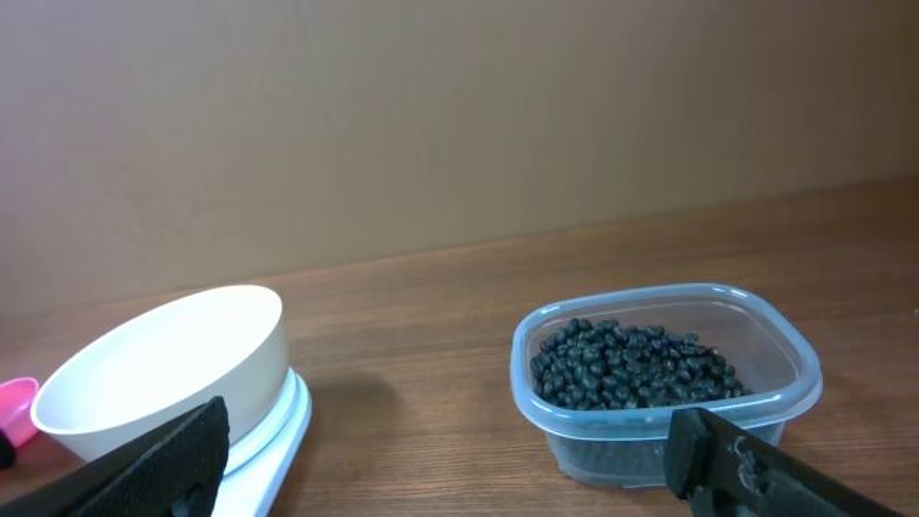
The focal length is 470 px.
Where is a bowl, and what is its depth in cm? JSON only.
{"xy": [198, 351], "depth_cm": 40.5}
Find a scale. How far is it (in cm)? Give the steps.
Position in the image: (263, 453)
Edges: (243, 437), (291, 460)
Size in pixels = sqrt((291 - 243)^2 + (460 - 437)^2) = 53 px
Real size: about 3.7 cm
Depth = focal length * real size / size in pixels = 470 * 3.7 / 53 = 32.8 cm
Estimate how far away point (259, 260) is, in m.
0.687
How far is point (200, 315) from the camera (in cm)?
40.8
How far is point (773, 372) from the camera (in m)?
0.268
